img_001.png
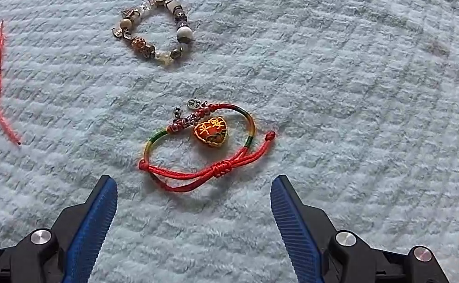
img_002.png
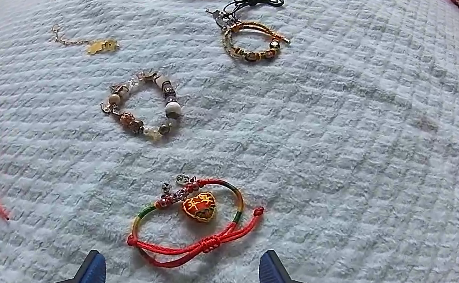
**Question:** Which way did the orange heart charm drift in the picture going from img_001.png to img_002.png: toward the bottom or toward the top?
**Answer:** Toward the bottom.

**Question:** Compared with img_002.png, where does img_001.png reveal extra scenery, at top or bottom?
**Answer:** Bottom.

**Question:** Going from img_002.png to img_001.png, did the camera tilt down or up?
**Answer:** Down.

